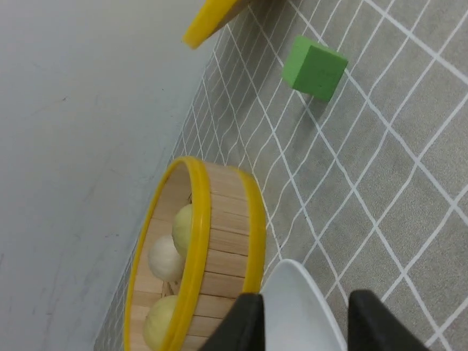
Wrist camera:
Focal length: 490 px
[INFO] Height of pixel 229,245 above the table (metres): 0.033
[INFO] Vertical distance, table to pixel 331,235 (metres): 0.000
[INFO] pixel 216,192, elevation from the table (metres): 0.047
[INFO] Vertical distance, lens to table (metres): 0.184
